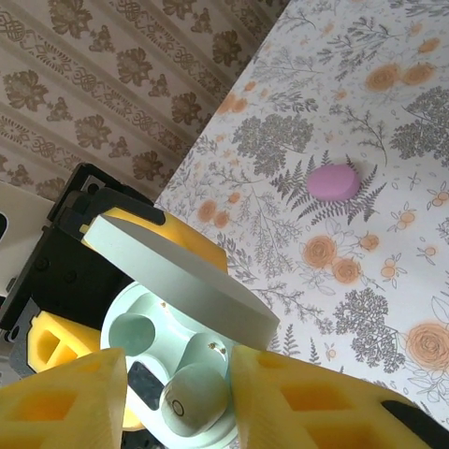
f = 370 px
Question: Before I do anything, I need to know how wide the purple disc is. Answer in centimeters. Return JSON.
Answer: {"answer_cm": 6}

